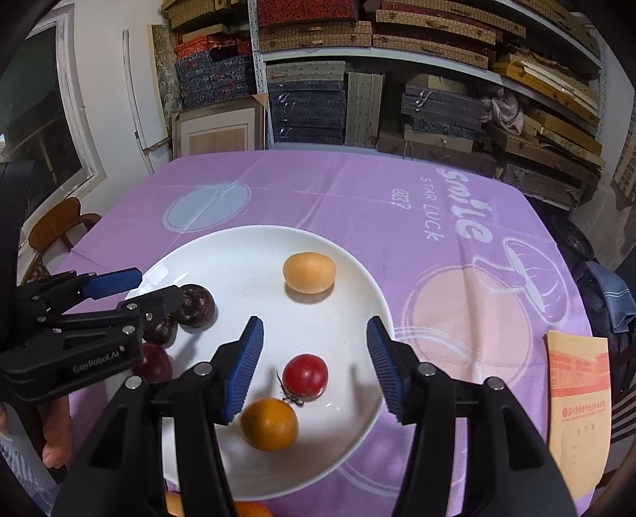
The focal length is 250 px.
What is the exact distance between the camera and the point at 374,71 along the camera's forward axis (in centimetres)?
91.4

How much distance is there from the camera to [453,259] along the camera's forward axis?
266 millimetres

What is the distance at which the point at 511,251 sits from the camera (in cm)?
27.0

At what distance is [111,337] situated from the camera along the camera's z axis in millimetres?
79

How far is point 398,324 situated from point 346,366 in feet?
0.224

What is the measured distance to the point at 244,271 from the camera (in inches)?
10.02

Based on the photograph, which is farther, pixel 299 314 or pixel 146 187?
pixel 146 187

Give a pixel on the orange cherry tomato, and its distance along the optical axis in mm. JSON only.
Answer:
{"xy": [269, 424], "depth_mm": 120}

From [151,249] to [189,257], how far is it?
4.98 inches

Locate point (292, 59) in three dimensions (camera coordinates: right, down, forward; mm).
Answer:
(-107, -994, 889)

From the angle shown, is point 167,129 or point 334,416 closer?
point 334,416

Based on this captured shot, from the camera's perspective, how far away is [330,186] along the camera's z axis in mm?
396

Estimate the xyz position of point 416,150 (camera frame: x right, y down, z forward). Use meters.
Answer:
(0.484, -0.532, 1.003)

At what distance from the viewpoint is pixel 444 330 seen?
0.663ft

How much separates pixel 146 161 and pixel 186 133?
0.300m

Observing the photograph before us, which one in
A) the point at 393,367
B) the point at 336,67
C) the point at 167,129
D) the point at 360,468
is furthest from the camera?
the point at 167,129

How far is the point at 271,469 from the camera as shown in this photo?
11.7 cm

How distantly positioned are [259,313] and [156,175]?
57.2 cm

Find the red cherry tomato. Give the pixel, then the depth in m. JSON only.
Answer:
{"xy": [305, 377], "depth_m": 0.150}
